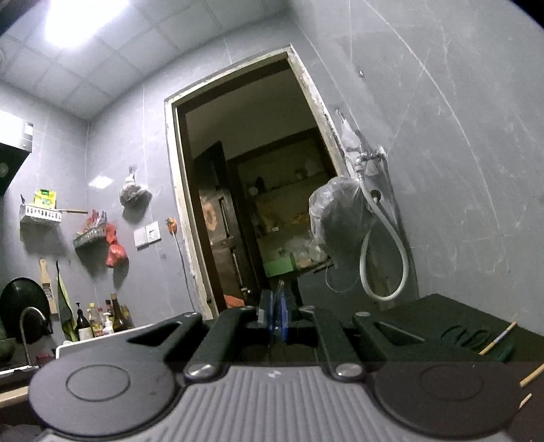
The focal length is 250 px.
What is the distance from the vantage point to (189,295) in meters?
1.06

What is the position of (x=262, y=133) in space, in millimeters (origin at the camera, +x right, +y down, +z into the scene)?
(-124, -971, 2239)

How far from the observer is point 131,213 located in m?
1.18

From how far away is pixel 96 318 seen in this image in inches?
42.72

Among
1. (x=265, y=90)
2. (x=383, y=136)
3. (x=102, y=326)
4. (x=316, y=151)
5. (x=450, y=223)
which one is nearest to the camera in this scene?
(x=450, y=223)

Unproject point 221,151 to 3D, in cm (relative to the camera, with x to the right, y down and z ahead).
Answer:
(-44.4, -69.5, 196.6)

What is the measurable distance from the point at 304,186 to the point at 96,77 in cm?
195.3

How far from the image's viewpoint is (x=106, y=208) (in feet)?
4.05

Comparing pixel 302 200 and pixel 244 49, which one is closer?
pixel 244 49

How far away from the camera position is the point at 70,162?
3.953 feet

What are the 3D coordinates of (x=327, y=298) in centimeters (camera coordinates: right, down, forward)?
(27.2, 32.3, 126.7)

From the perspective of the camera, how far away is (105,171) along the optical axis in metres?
1.27

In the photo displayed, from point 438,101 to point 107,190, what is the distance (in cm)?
157.7

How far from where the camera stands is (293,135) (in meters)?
2.25

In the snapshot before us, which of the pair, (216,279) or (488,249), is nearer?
(488,249)

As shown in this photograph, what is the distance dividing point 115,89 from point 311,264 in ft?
6.90

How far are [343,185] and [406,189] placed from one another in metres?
0.21

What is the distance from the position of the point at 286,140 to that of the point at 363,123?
153.0 cm

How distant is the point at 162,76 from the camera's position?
123.8 cm

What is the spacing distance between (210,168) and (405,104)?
1.76m

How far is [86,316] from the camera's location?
1.08 meters

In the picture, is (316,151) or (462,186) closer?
(462,186)

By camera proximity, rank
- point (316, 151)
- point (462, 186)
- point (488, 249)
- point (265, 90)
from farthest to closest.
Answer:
point (316, 151)
point (265, 90)
point (462, 186)
point (488, 249)
